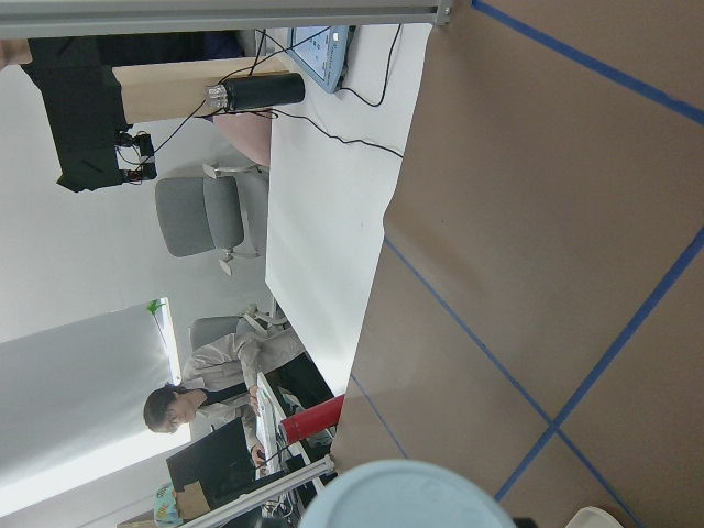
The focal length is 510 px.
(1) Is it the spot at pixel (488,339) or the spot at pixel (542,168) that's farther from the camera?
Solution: The more distant is the spot at pixel (488,339).
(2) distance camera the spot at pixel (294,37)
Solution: I'd say 113.5 centimetres.
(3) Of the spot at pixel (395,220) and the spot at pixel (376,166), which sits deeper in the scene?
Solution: The spot at pixel (376,166), I'd say.
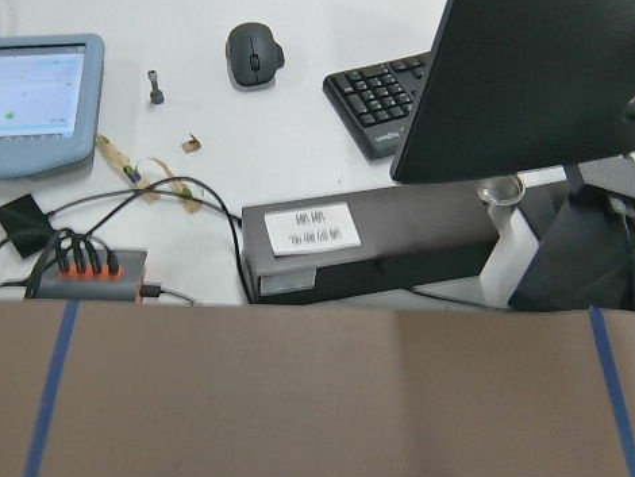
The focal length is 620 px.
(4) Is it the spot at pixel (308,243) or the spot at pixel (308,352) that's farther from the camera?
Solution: The more distant is the spot at pixel (308,243).
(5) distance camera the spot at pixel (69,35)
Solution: I'd say 76.2 centimetres.
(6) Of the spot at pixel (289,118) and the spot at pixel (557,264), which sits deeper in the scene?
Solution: The spot at pixel (289,118), I'd say.
